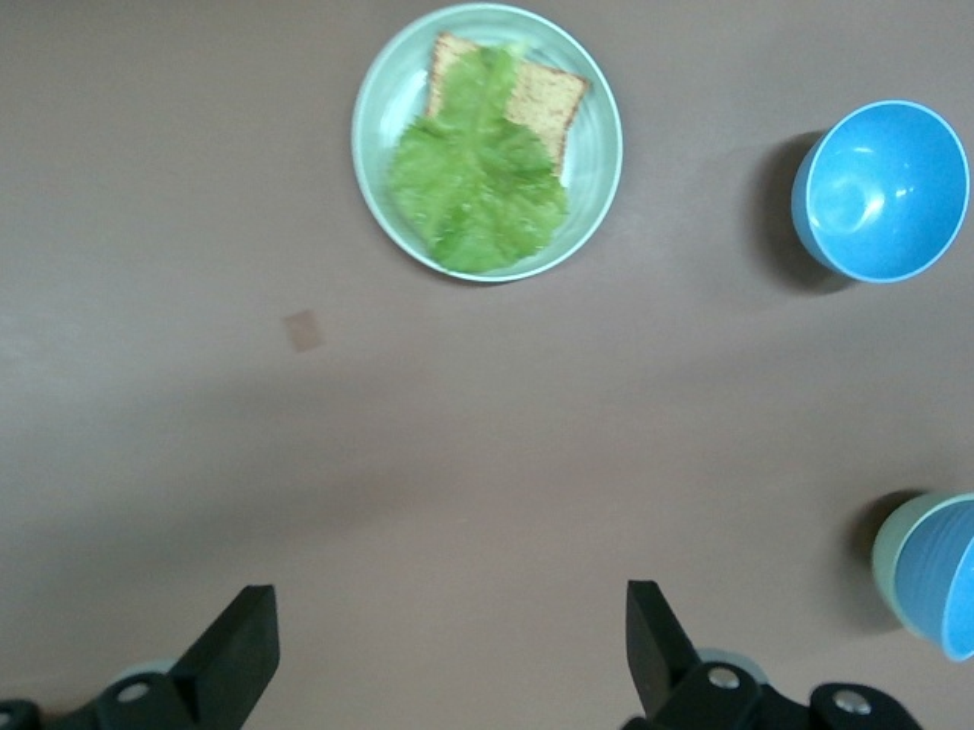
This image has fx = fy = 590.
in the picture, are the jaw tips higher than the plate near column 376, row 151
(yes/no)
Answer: No
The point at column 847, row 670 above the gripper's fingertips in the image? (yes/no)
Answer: No
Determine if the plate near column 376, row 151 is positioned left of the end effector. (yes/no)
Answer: Yes
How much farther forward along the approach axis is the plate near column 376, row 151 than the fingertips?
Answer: 11.4 inches
